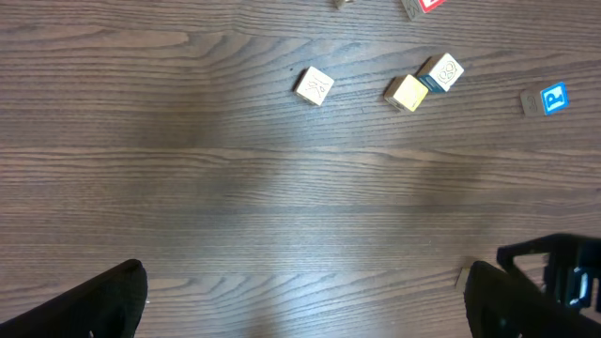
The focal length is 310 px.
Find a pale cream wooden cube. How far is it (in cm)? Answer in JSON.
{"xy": [315, 84], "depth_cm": 31.4}
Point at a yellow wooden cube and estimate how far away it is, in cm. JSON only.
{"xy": [406, 94], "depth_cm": 32.7}
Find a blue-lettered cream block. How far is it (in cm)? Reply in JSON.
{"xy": [441, 71], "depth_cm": 32.7}
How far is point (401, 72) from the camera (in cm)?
35.3
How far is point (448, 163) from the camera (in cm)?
38.4
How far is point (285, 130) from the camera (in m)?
0.350
